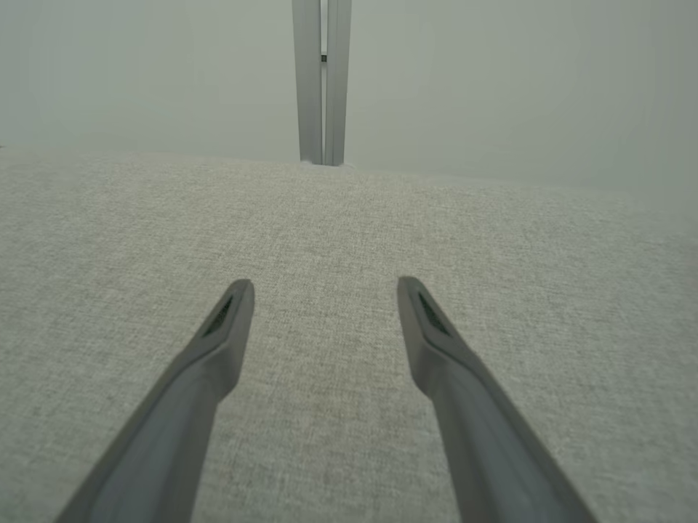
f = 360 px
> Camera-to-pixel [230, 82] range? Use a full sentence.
The camera sees pixel [230, 82] at a depth of 53.8 cm.
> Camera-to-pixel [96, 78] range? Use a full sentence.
The camera sees pixel [96, 78] at a depth of 55.5 cm.
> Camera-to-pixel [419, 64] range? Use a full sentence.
The camera sees pixel [419, 64] at a depth of 49.5 cm.
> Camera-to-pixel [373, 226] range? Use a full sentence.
The camera sees pixel [373, 226] at a depth of 21.0 cm.
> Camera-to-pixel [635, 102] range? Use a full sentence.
The camera sees pixel [635, 102] at a depth of 48.8 cm.
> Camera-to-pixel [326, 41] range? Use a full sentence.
The camera sees pixel [326, 41] at a depth of 49.2 cm.
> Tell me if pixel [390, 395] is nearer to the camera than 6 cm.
No.
